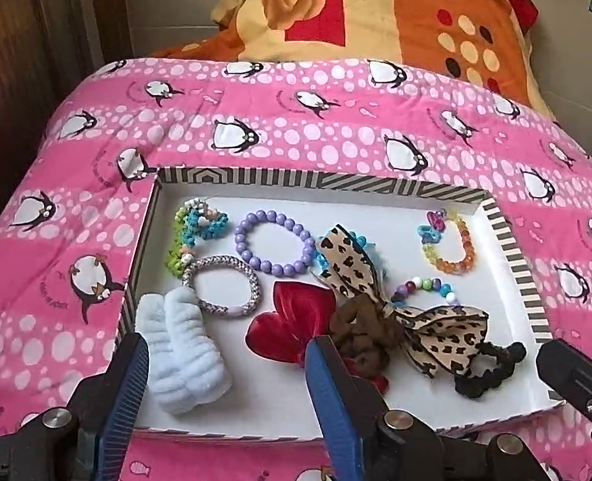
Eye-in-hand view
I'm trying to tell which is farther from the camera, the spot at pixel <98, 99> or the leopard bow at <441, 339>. spot at pixel <98, 99>
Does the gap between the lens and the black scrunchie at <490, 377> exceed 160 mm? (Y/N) Y
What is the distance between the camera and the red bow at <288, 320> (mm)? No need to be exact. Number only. 265
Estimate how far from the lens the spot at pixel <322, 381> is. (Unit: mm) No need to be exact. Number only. 104
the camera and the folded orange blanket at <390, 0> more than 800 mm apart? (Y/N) N
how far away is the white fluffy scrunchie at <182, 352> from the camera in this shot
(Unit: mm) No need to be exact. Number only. 221
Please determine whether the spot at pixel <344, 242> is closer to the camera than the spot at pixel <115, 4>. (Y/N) Y
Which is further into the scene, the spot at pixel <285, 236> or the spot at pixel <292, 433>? spot at pixel <285, 236>
